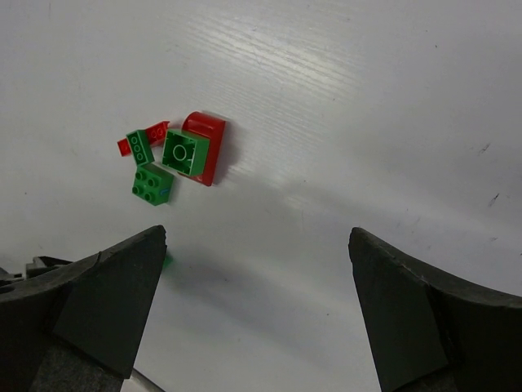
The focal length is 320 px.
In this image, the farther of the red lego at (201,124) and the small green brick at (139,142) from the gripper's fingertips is the small green brick.
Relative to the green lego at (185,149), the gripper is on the right.
